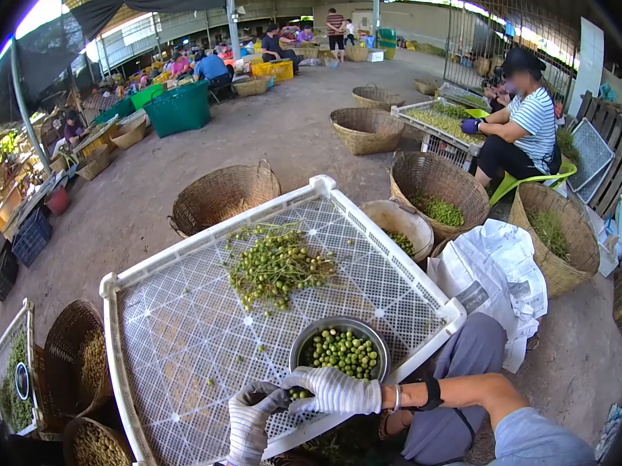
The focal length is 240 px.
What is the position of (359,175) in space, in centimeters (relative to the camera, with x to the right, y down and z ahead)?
(30.0, -35.3, 142.4)

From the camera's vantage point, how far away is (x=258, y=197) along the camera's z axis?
125.0cm

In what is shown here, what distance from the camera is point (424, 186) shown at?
126.7 centimetres

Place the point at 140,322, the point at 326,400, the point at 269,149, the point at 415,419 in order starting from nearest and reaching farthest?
the point at 326,400 < the point at 415,419 < the point at 140,322 < the point at 269,149

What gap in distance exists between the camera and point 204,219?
1190 millimetres

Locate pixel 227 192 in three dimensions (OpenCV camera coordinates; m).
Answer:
(-0.469, -0.234, 1.283)

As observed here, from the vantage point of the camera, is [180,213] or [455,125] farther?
[455,125]

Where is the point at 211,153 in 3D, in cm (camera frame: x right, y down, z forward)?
(-82.2, -66.5, 178.1)

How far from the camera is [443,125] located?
4.123ft

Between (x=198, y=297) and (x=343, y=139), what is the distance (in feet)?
4.520

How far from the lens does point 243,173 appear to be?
122.8 centimetres

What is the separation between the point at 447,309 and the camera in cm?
45.8

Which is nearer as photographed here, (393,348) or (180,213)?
(393,348)

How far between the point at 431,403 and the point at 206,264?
2.049ft

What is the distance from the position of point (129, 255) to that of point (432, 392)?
1.478 m

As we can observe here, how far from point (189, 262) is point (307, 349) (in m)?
0.417

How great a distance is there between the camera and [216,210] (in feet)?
3.974

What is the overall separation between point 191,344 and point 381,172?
4.644 ft

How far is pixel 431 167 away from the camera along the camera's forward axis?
47.88 inches

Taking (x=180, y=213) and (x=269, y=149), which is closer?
(x=180, y=213)

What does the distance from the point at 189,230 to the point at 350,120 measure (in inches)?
58.93

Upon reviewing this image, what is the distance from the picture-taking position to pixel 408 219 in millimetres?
939

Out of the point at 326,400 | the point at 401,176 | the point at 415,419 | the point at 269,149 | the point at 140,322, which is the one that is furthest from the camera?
the point at 269,149
